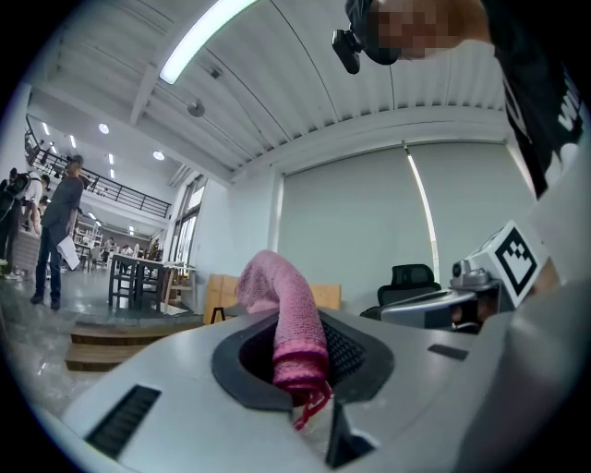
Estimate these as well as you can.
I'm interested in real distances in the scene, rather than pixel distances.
Input: Please determine how far apart the spot at (421, 267) and the spot at (213, 126) are.
Output: They're about 2.83 meters apart.
Input: If I drew a straight line from the spot at (236, 156) to the spot at (223, 187), how long would it be?
Output: Close to 0.92 meters.
Input: Distance from the spot at (199, 274) to the spot at (409, 178)?
Output: The distance is about 3.67 meters.
Input: Tell me which of the spot at (213, 126) and the spot at (236, 156) sits nearer to the lens.
Output: It looks like the spot at (213, 126) is nearer.
Input: What's the distance to the spot at (199, 274) from the camera position?
Output: The spot at (199, 274) sits about 2.40 meters away.
